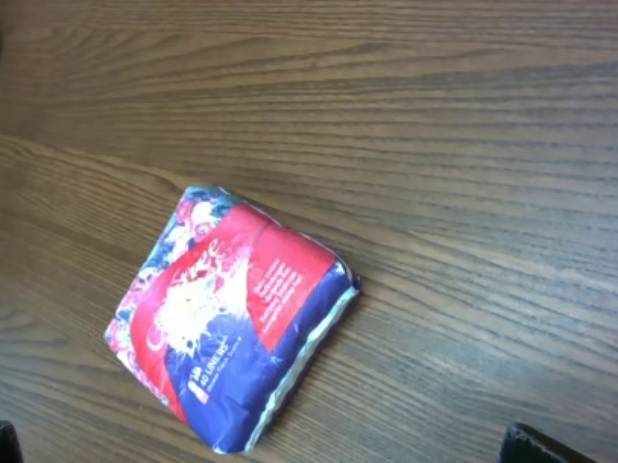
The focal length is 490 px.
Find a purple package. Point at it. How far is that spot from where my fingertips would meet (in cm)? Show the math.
Where the fingertips would meet: at (255, 450), depth ≈ 9.5 cm
Purple package: at (239, 296), depth ≈ 28.4 cm
Ahead = object depth - fingertip depth = 28.4 - 9.5 = 18.9 cm
Right of the fingertips ≈ -1.0 cm
Down from the fingertips ≈ -1.9 cm
Total distance = sqrt(ahead^2 + right^2 + down^2) = sqrt(18.9^2 + (-1.0)^2 + (-1.9)^2) = 19.0 cm
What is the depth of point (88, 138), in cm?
46.1
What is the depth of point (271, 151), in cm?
36.0
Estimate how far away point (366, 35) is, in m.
0.34
